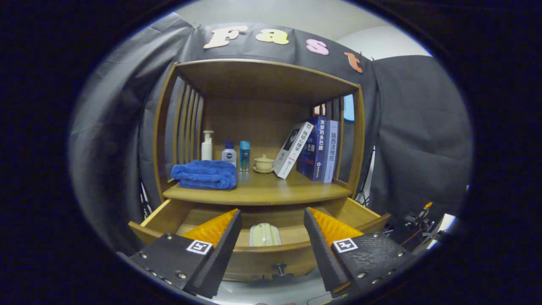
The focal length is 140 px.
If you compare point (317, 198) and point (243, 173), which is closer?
point (317, 198)

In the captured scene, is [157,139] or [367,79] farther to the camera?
[367,79]

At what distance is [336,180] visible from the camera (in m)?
0.45

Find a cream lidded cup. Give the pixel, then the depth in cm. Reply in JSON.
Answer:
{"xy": [264, 164], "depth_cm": 53.7}

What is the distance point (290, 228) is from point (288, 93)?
1.772 ft

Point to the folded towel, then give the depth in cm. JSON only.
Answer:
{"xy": [205, 175], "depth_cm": 31.6}

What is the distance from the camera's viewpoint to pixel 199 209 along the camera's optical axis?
0.38m

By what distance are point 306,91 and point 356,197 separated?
115.3 centimetres

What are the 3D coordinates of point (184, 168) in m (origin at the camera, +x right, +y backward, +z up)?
(-0.237, -0.311, -0.032)

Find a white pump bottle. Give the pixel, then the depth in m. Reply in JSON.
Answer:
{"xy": [207, 146], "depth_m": 0.503}

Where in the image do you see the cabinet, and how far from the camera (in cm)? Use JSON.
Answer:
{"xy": [259, 192], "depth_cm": 34.9}

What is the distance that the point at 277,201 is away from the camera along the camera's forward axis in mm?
306

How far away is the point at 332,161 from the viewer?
458 millimetres

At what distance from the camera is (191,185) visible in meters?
0.31

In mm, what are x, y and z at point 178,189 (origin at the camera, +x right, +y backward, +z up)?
(-251, -294, -96)

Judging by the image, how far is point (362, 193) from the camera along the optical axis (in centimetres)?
107.9

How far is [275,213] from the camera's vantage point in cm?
41.0

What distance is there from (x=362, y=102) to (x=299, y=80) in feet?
0.71

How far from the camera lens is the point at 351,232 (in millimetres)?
83

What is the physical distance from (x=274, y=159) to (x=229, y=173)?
334mm

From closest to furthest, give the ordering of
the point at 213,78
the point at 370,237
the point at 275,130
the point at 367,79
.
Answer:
the point at 370,237, the point at 213,78, the point at 275,130, the point at 367,79

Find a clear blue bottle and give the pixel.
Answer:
(244, 156)
